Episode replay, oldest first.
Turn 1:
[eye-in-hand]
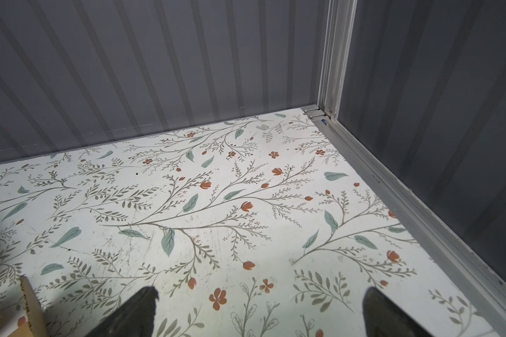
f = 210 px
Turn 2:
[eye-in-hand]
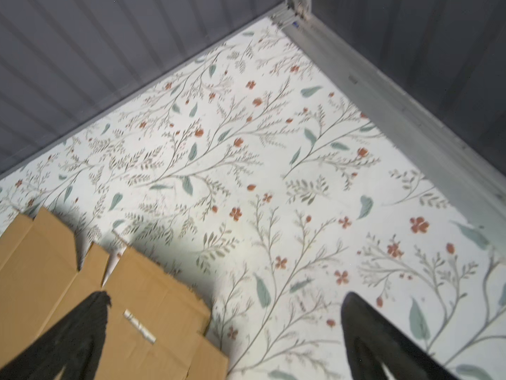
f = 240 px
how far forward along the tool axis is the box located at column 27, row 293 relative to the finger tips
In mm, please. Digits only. 188
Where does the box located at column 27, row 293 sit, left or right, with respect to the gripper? left
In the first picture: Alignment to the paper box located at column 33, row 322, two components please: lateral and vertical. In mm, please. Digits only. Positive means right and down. (-168, 74)
